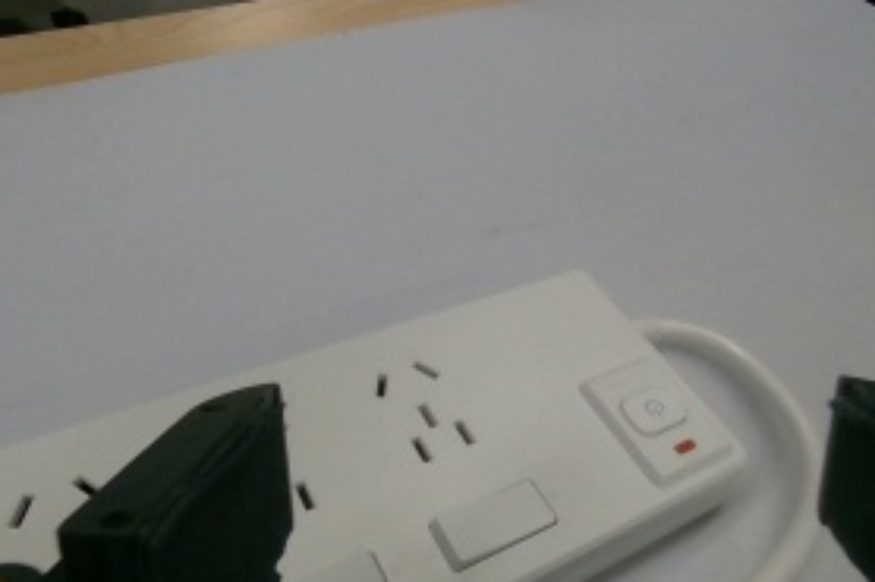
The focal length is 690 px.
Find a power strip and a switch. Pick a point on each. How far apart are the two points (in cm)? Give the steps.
Power strip: at (511, 448), depth ≈ 18.1 cm
Switch: at (492, 523), depth ≈ 16.5 cm
Gap in the image plane ≈ 1.7 cm
Depth gap = 18.1 - 16.5 = 1.6 cm
Straight-line distance = √(gap in the image plane² + depth gap²) = √(1.7² + 1.6²) = 2.3 cm
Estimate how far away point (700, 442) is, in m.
0.189
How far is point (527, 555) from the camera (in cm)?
16.3
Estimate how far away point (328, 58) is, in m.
0.353
